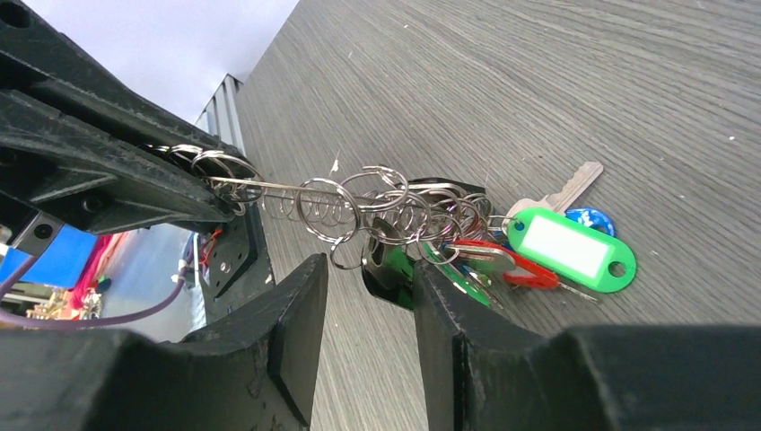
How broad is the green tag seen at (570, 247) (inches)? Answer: About 0.8 inches.
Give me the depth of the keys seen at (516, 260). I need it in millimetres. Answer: About 155 millimetres.
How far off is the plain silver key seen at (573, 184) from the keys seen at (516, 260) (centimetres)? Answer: About 4.7 centimetres.
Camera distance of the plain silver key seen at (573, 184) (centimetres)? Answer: About 17.0 centimetres.
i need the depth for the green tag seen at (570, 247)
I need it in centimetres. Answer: About 15.2 centimetres.
